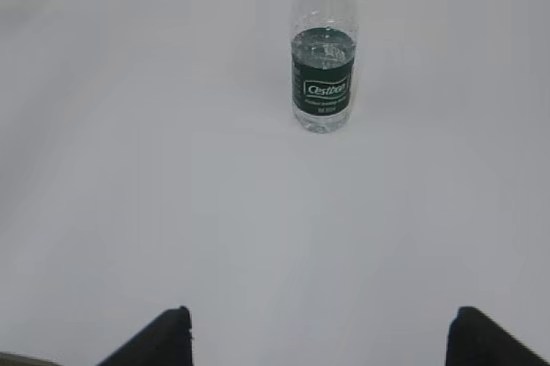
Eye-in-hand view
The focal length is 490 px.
(1) Move the jaws to point at the bottle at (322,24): how far each way in millimeters? Positive means right and down.
Solution: (12, -53)
(2) The green label within 620mm of the fingers' ends? Reply YES or NO.
Solution: YES
(3) Given the gripper's current pointing direction, how far ahead of the fingertips is the bottle in millimeters?
Solution: 338
